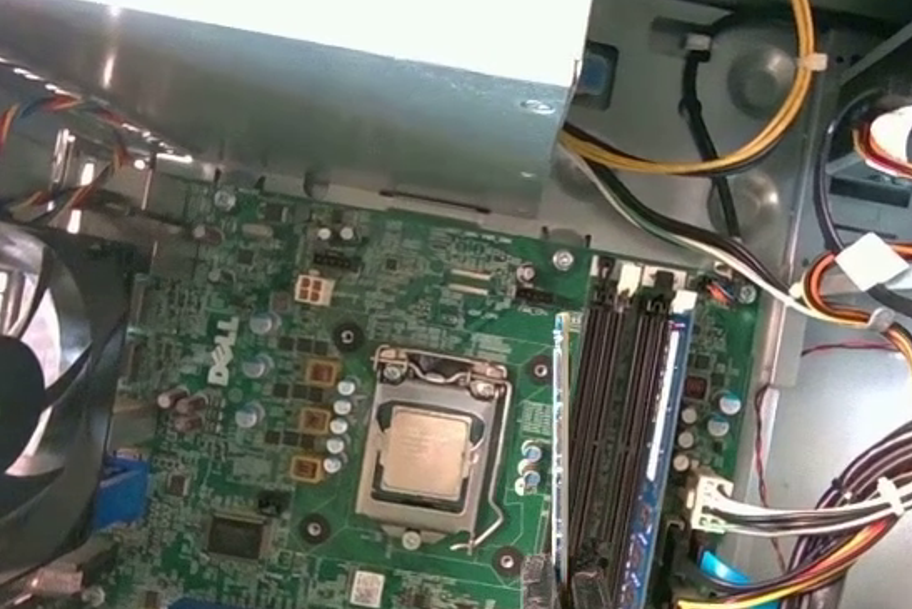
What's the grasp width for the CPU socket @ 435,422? 0.051 m
